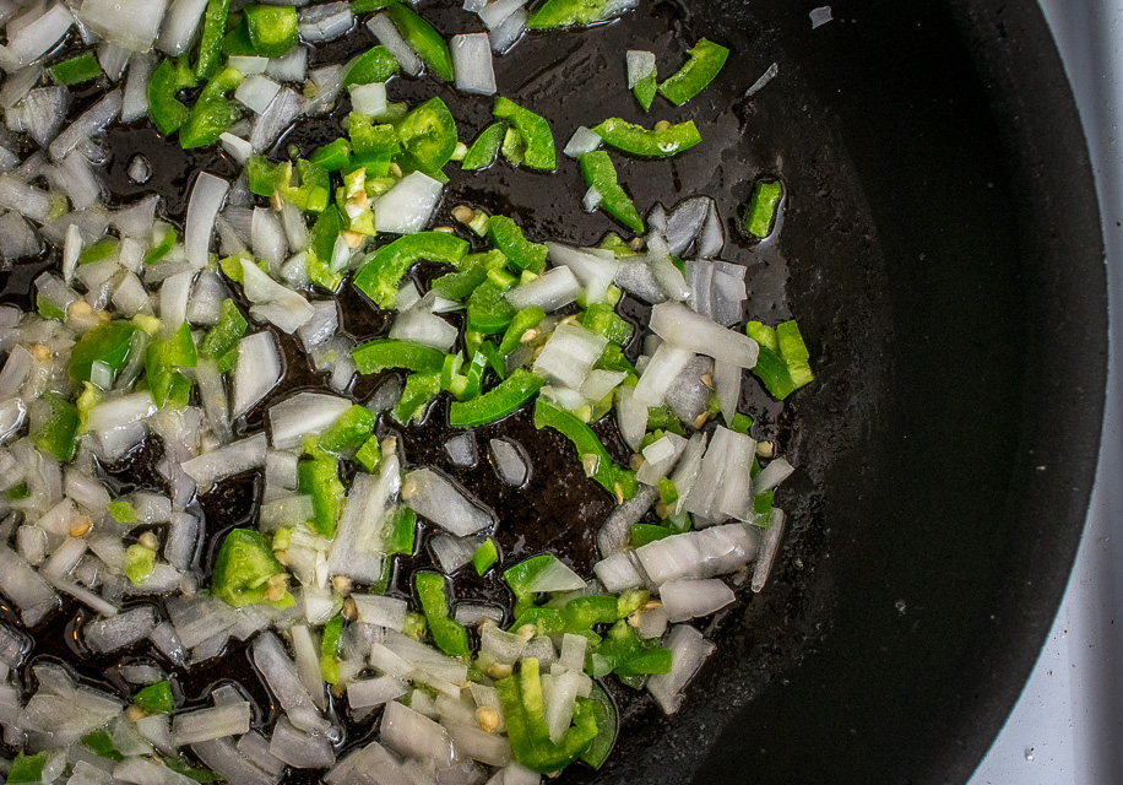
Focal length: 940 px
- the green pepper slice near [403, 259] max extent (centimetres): 2
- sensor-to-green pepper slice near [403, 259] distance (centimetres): 18
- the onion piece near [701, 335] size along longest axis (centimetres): 2
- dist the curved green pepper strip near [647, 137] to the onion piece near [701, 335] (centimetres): 4
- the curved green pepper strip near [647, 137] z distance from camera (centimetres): 19
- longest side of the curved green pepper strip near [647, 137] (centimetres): 2
